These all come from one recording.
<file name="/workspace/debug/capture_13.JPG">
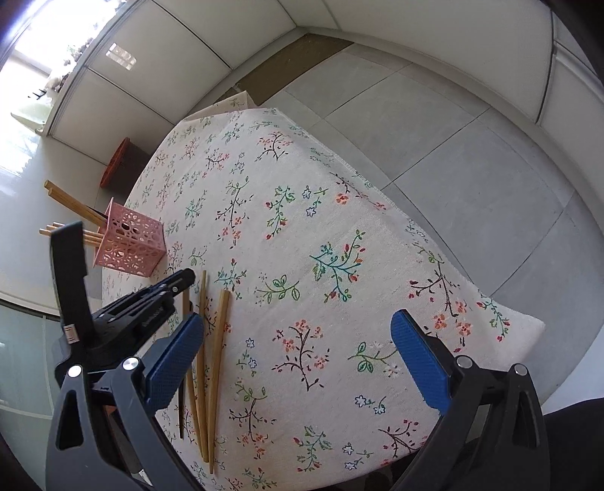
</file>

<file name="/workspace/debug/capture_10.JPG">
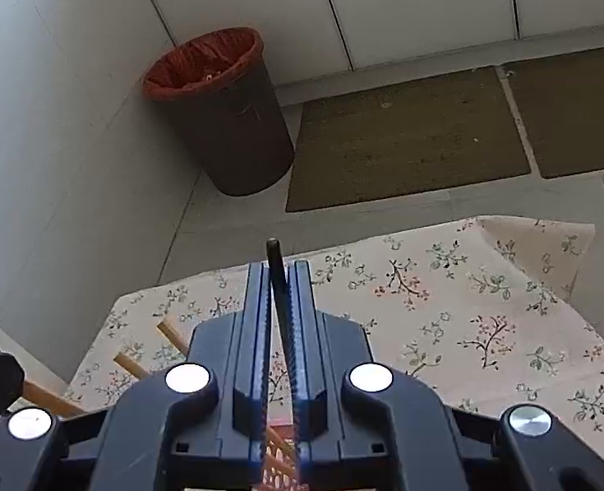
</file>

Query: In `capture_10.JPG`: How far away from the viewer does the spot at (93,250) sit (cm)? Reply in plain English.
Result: Looks like 85.1 centimeters.
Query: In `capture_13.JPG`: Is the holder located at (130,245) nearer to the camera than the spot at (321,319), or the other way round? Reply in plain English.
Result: I'd say the spot at (321,319).
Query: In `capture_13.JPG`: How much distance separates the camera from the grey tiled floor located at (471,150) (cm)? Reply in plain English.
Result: 36.6 centimeters.
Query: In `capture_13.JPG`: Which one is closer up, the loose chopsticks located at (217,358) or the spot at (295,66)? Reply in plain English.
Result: The loose chopsticks located at (217,358).
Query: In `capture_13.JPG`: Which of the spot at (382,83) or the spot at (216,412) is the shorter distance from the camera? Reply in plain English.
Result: That would be the spot at (216,412).
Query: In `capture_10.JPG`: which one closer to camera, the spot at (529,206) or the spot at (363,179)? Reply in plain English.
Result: Looks like the spot at (529,206).
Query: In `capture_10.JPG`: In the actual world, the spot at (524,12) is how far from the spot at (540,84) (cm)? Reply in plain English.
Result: Best guess: 17.2 centimeters.
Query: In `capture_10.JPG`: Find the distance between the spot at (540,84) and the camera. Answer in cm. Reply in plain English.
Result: The camera is 103.0 centimeters from the spot at (540,84).
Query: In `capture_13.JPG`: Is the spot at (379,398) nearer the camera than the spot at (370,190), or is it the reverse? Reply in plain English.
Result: Should be the spot at (379,398).
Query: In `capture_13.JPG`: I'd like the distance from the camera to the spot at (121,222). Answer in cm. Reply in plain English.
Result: About 25.5 centimeters from the camera.
